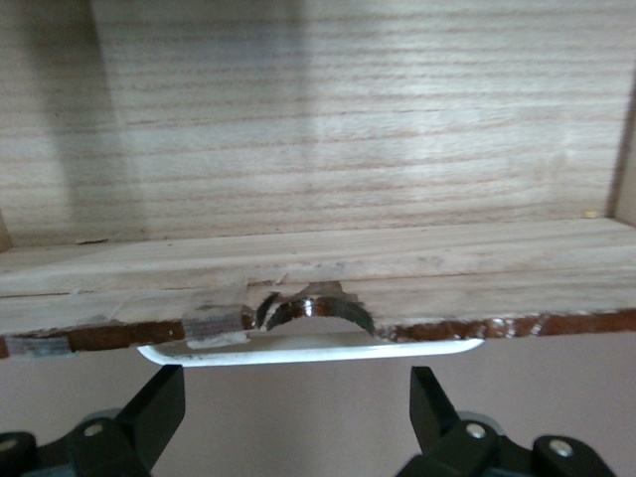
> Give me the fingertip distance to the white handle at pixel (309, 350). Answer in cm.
2.8 centimetres.
